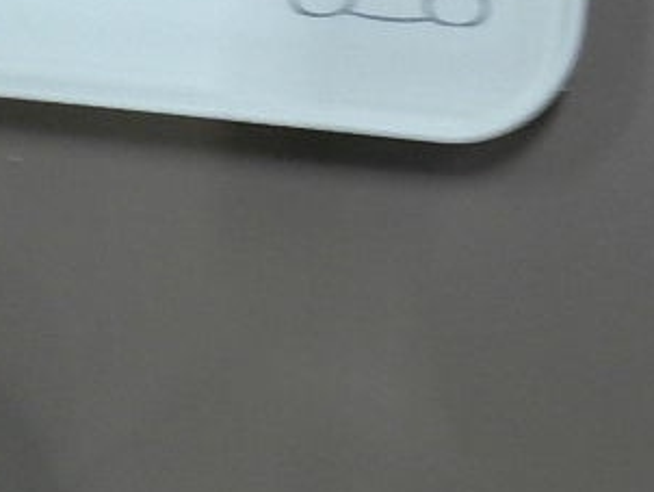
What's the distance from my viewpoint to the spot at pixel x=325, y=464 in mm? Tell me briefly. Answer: 292 millimeters or so.
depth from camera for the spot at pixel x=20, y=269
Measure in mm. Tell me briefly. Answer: About 332 millimeters from the camera.
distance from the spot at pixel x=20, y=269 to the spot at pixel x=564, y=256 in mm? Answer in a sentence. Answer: I get 172 millimeters.
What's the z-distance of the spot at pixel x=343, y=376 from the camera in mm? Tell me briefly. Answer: 292 millimeters from the camera.
